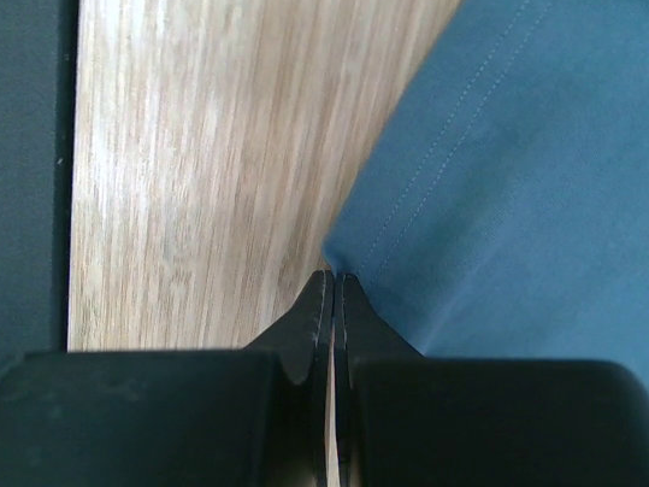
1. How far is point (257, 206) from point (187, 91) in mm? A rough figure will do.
37 mm
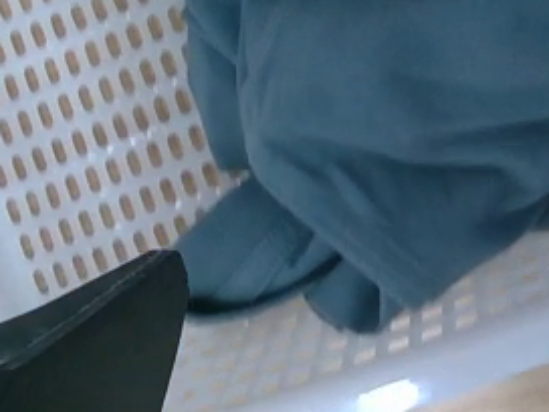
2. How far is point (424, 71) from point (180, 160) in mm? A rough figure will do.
146 mm
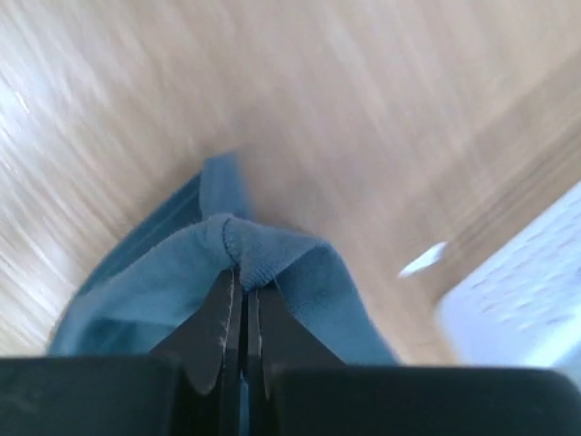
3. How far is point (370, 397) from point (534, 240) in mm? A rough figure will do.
324 mm
